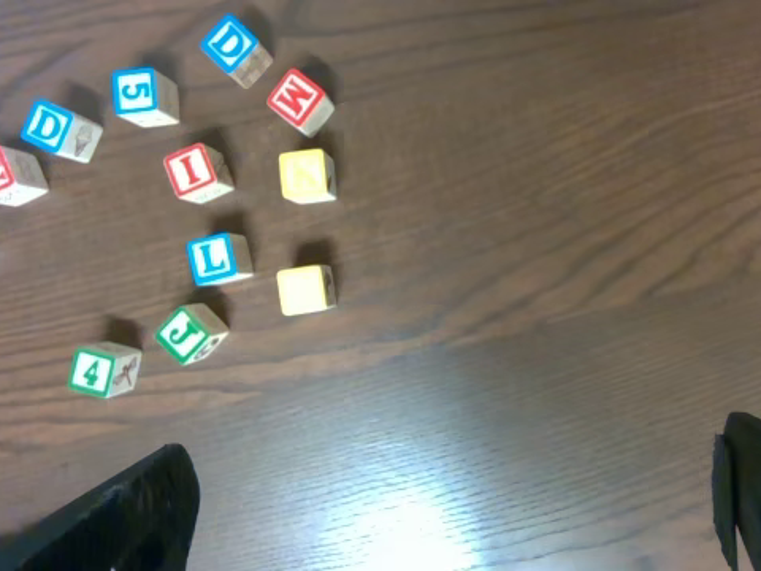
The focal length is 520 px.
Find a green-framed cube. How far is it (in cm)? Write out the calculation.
Location: (194, 332)
Endpoints: (170, 354), (212, 313)
Size in the image = √((212 − 170)² + (354 − 313)²) = 59 px
Real size ≈ 3.8 cm
Distance = focal length × real size / size in the image = 520 × 3.8 / 59 = 33.5 cm
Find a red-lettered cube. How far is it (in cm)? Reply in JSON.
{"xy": [3, 172], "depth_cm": 35.4}
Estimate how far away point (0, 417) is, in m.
0.388
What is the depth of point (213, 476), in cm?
38.3
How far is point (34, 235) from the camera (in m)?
0.385
